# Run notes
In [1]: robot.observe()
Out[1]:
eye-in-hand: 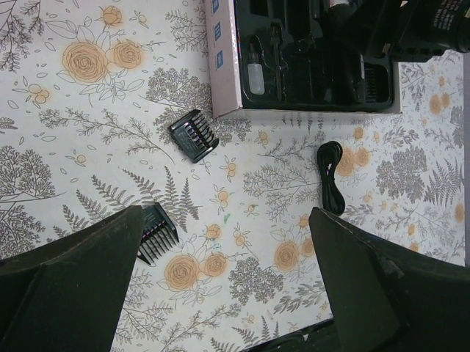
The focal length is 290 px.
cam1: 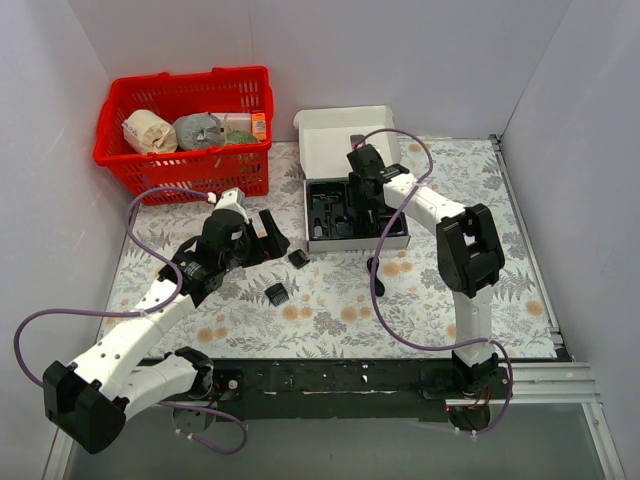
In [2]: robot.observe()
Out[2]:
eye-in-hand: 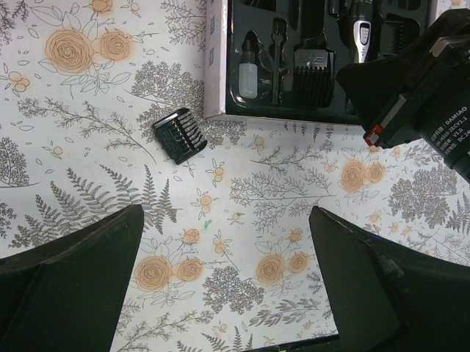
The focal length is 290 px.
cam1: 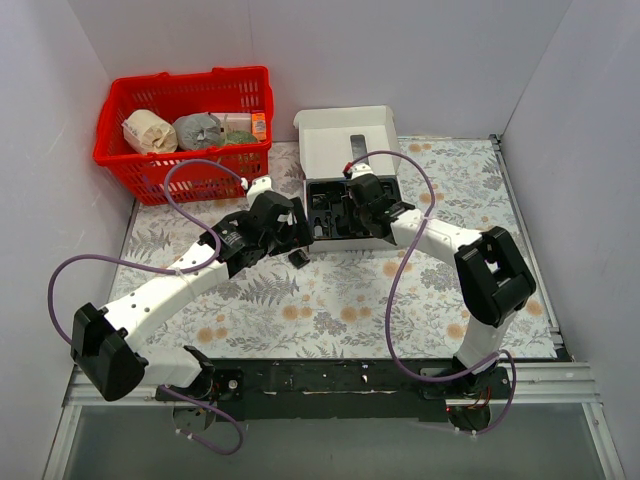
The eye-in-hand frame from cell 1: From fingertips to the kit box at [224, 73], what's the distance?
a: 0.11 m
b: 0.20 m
b
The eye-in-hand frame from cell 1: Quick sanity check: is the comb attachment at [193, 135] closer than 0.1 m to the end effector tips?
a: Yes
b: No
b
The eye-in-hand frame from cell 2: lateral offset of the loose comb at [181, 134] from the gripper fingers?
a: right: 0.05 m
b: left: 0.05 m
b
